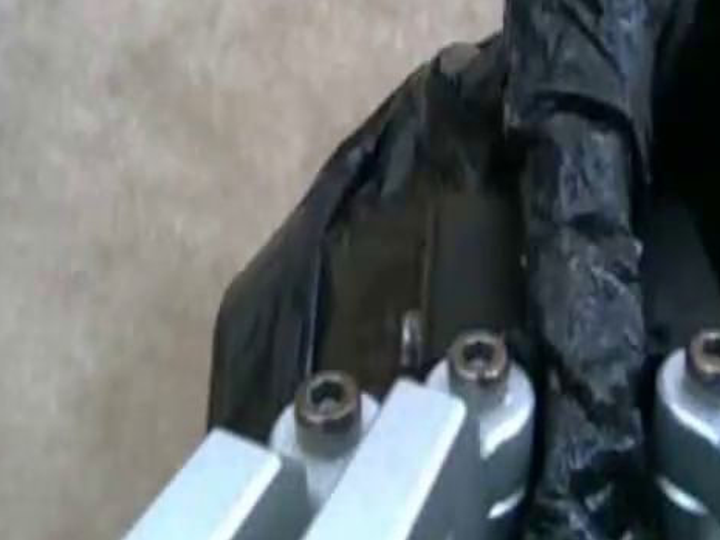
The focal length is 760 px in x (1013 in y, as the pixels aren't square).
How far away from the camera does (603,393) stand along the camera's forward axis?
87 mm

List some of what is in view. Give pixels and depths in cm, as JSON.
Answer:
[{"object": "black liner", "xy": [582, 245], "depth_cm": 9.5}]

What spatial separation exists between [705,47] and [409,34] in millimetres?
506

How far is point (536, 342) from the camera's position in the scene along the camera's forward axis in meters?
0.093

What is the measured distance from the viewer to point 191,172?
532mm

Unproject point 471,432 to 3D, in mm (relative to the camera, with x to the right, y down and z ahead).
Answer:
(12, 13, 82)

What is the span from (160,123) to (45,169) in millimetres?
76

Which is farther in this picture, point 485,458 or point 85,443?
point 85,443

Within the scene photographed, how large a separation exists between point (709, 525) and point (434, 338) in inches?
1.45

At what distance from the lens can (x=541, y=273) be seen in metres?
0.095

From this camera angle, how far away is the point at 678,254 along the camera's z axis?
0.103 metres

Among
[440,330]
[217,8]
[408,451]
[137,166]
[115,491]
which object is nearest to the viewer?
[408,451]

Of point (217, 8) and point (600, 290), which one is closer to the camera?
point (600, 290)

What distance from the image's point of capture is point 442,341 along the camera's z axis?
0.316 feet

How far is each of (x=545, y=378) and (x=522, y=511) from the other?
1.2 centimetres

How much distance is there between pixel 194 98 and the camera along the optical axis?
55.8cm

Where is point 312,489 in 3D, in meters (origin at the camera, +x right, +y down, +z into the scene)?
(-0.005, 0.018, 0.088)

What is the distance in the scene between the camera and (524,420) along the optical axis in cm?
8.6
